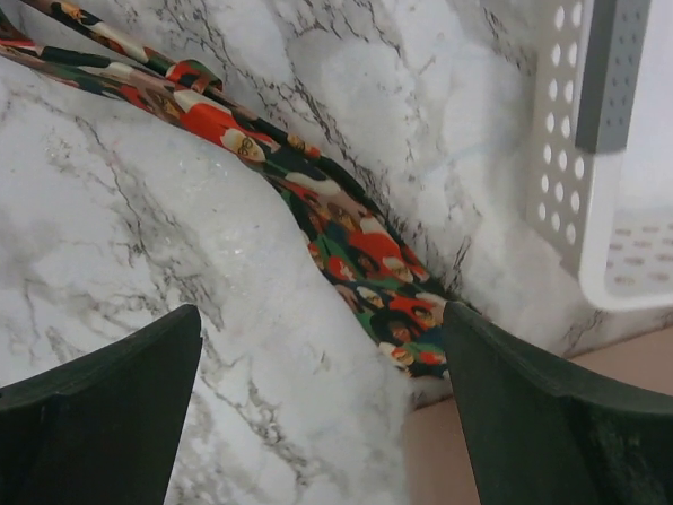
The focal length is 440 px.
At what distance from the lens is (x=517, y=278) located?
0.264 meters

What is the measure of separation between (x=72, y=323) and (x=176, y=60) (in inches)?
6.41

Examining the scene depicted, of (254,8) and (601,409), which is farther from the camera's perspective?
(254,8)

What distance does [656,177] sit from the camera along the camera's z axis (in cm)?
24.3

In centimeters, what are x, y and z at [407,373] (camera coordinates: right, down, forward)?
(4.5, 7.8, 28.4)

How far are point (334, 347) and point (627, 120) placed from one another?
19.2 cm

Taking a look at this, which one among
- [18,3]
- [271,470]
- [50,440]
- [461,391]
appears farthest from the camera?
[271,470]

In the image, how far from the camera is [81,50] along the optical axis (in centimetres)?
20.5

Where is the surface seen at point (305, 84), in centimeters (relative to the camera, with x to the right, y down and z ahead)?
(-1.5, -8.2, 21.7)

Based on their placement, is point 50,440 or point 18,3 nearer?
point 50,440

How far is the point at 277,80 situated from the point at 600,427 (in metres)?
0.200

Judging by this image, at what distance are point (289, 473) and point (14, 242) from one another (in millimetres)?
229

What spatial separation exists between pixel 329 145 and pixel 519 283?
141 millimetres

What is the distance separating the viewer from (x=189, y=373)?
0.137 meters

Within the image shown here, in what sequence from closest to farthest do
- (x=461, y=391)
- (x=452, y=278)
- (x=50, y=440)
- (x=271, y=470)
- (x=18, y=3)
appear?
1. (x=50, y=440)
2. (x=461, y=391)
3. (x=18, y=3)
4. (x=452, y=278)
5. (x=271, y=470)

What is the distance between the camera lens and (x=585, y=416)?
0.063 meters

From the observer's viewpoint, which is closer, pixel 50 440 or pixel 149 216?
pixel 50 440

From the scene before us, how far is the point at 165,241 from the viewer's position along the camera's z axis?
0.243 meters

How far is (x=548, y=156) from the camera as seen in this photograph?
21.4 cm

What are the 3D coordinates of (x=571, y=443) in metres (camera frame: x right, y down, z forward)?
(0.036, 0.029, 0.067)

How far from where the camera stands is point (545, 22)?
20.4cm

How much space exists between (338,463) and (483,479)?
0.227 m

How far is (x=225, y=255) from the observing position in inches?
9.78
